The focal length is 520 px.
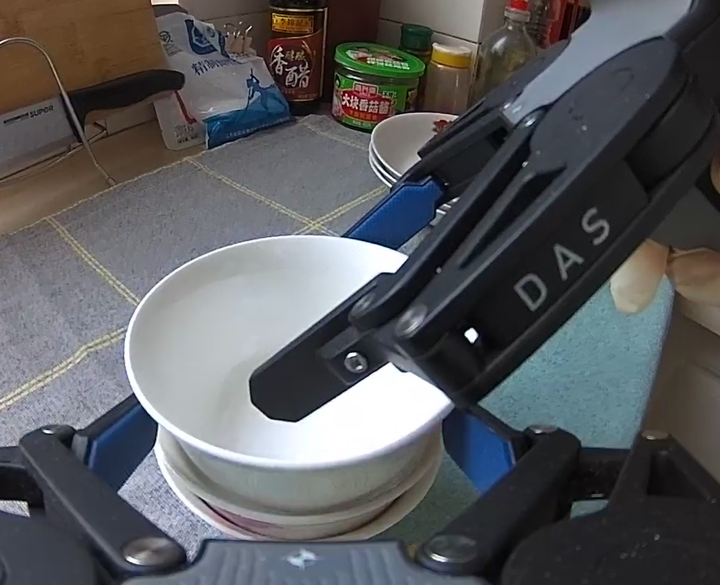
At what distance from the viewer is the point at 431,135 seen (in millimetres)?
485

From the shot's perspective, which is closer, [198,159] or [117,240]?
[117,240]

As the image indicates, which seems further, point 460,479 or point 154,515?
point 460,479

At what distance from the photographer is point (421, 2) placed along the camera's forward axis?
1.930 feet

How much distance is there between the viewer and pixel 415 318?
83 millimetres

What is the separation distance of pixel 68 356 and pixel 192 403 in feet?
0.499

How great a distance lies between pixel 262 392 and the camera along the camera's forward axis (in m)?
0.120

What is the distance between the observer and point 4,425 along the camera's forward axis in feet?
0.711

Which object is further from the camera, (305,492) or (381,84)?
(381,84)

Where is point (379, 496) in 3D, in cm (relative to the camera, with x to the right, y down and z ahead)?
(0.7, 5.9, 14.1)

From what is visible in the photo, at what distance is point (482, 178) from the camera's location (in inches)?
4.35

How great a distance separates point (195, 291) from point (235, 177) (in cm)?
28.7

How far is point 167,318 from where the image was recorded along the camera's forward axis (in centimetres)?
16.6

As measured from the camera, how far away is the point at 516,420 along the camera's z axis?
0.271m

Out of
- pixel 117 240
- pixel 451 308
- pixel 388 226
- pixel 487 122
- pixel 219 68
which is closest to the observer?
pixel 451 308

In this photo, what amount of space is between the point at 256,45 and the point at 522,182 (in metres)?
0.552

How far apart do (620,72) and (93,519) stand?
4.98 inches

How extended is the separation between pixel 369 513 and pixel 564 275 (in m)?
0.100

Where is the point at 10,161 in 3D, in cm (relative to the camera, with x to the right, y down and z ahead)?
(-28.1, -10.6, 33.7)

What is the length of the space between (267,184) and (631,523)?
0.417 metres

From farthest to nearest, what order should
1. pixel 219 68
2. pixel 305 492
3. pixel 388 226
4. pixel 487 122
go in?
pixel 219 68 > pixel 388 226 > pixel 487 122 > pixel 305 492

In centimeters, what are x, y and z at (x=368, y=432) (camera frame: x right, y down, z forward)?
(0.3, 4.6, 16.4)

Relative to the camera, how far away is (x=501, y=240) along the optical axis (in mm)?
80
